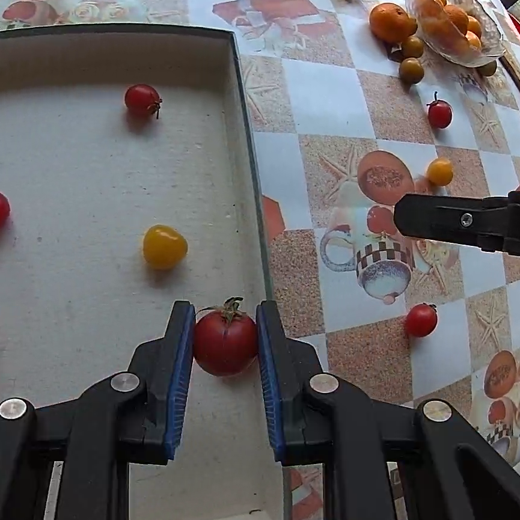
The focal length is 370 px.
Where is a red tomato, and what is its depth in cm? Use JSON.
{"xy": [225, 342], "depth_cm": 10.3}
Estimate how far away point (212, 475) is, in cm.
16.6
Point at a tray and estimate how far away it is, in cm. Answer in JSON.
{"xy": [243, 145], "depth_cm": 19.3}
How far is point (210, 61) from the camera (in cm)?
22.1
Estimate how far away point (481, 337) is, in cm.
23.7
